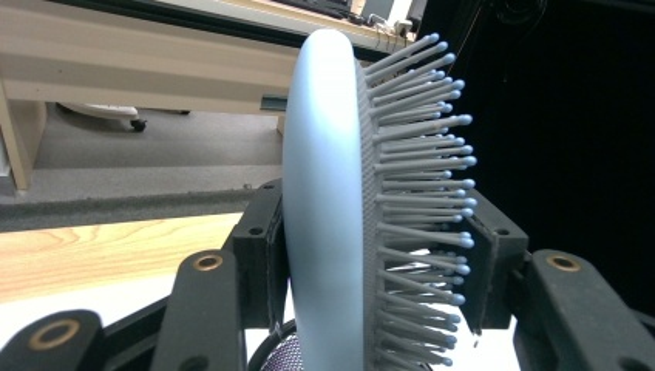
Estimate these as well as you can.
Query: Which is closer to the camera if you compare point [521, 178] and point [576, 283]?
1: point [576, 283] 2: point [521, 178]
Result: 1
Query: closer to camera: point [529, 217] or the brush at [325, 192]?
1: the brush at [325, 192] 2: point [529, 217]
Result: 1
Query: Give me the range from the camera to point [516, 249].
1: 14.4 cm 2: 26.2 cm 3: 7.9 cm
Result: 3
Query: Q: distance between point [271, 95] and the brush at [325, 192]?
1: 79.8 cm 2: 136.8 cm
Result: 2
Query: Say the depth of point [312, 356].
1: 14.8 cm 2: 8.0 cm
Result: 2
Query: What's the depth to point [271, 95]?
1: 84.2 cm 2: 136.9 cm
Result: 2
